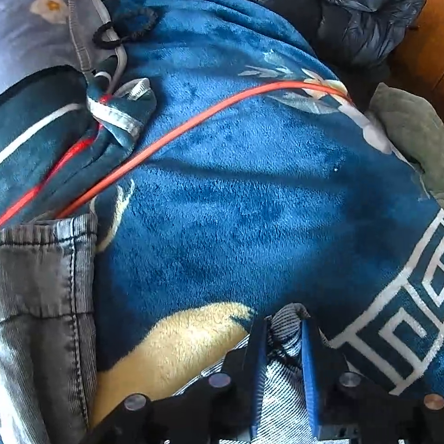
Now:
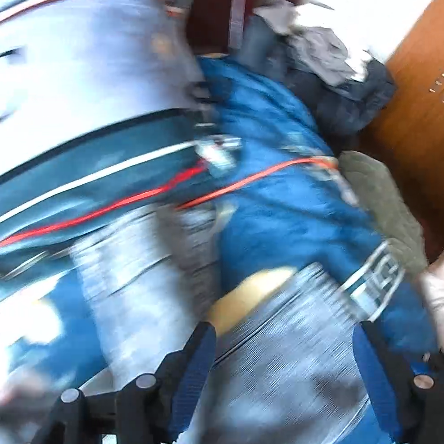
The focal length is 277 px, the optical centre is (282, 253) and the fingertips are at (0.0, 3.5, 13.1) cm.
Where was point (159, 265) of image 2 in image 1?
out of view
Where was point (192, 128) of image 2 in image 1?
[78, 86]
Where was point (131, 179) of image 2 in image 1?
out of view
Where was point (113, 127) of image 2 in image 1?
out of view
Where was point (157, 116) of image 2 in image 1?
[12, 91]
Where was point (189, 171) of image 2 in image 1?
[72, 149]
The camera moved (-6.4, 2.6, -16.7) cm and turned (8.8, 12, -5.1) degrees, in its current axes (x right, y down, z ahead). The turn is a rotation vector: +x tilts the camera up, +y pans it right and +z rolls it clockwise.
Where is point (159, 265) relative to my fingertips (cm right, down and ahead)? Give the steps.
Match in image 1: out of view, so can't triangulate
Depth by eye ≈ 22.2 cm
Right of the camera ≈ -10.6 cm
Down from the camera ≈ 1.0 cm
Offset = (right, down, depth) − fingertips = (-10.6, 1.0, 22.2) − (0.0, 3.5, 13.1) = (-10.6, -2.5, 9.1) cm
Would closing now pinch that exact spot? no
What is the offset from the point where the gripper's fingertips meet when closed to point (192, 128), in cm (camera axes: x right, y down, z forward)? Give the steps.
Match in image 1: (78, 86)
Lens distortion: too large to triangulate
Depth by eye ≈ 28.3 cm
Right of the camera ≈ -10.3 cm
Down from the camera ≈ -14.4 cm
Offset = (right, down, depth) − fingertips = (-10.3, -14.4, 28.3) − (0.0, 3.5, 13.1) = (-10.3, -17.9, 15.2) cm
Would closing now pinch that exact spot? no
